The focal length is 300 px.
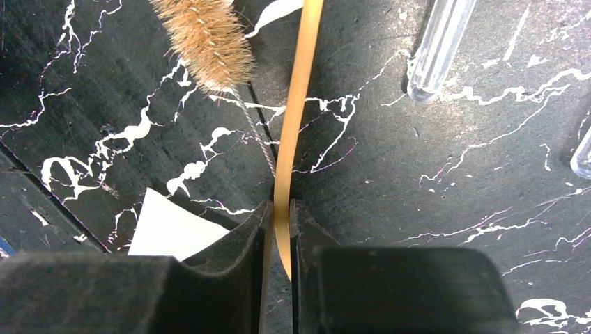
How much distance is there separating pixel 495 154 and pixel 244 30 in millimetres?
117

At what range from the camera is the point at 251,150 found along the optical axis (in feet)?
0.48

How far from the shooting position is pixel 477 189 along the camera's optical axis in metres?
0.14

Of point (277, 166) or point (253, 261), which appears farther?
point (277, 166)

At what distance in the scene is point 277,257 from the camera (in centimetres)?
17.0

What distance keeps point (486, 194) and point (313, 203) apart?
0.08 meters

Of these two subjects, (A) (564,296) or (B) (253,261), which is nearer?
(B) (253,261)

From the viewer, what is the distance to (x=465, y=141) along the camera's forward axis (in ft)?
0.42

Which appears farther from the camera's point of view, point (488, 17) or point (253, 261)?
point (488, 17)

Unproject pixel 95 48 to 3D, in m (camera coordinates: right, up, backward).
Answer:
(-0.092, 0.056, -0.137)

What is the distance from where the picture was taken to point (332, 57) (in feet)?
0.40

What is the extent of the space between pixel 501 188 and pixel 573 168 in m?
0.03

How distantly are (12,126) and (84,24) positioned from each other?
79 mm

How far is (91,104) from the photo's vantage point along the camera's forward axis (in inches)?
5.89

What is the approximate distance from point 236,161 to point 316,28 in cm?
7.1

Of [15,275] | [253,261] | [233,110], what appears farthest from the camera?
[233,110]

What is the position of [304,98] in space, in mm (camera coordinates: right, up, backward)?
(3, 30, -127)

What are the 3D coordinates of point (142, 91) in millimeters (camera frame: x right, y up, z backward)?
(-73, 37, -142)

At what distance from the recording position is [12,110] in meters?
0.16

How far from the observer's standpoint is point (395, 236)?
0.498 feet

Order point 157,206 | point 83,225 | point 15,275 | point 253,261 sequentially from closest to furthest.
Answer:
point 15,275 → point 253,261 → point 157,206 → point 83,225

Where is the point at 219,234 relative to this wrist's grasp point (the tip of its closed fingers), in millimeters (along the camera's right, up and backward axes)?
(-34, -18, -16)

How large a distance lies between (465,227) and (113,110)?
181 mm

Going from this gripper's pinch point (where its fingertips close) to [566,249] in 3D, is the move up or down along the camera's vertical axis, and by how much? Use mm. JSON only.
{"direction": "down", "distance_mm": 20}

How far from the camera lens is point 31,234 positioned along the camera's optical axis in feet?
0.66

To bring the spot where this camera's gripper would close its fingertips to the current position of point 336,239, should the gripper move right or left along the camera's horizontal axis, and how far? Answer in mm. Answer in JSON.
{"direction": "right", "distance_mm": 29}

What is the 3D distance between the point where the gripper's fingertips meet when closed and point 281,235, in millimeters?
16
